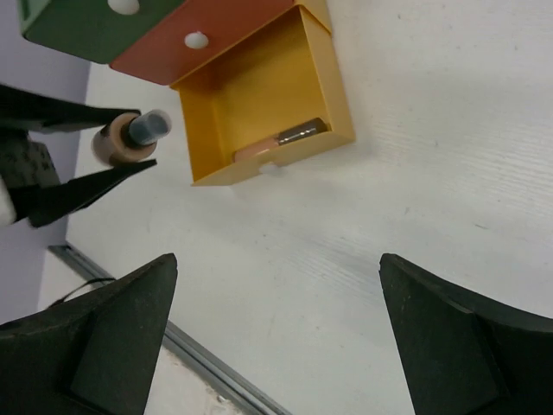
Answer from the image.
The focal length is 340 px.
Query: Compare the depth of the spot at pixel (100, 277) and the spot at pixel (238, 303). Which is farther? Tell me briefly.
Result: The spot at pixel (100, 277), by depth.
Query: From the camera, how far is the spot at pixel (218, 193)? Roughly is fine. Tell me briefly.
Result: Somewhere near 45 cm.
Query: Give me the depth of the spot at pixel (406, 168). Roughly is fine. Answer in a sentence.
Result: Its depth is about 32 cm.
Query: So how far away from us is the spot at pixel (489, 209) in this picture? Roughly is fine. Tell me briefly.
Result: Around 28 cm.
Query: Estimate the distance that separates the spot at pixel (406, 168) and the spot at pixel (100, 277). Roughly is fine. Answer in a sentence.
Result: The distance is about 56 cm.
